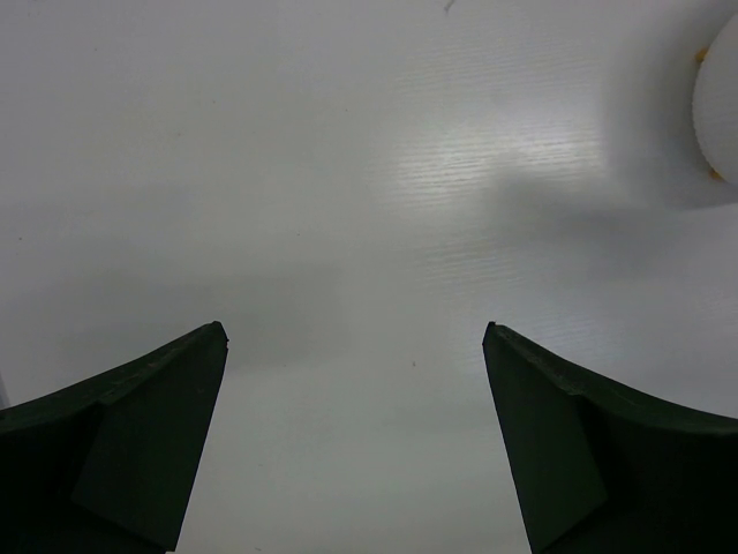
Prompt: Give me the depth of the spot at pixel x=83, y=233. (in mm) Leave out the unit.
Response: 310

Prompt: Give me the depth of the spot at pixel x=228, y=252. (in mm) Leave out the unit.
Response: 323

Prompt: Give me the depth of the spot at pixel x=471, y=94. (in mm) Leave out the unit.
Response: 319

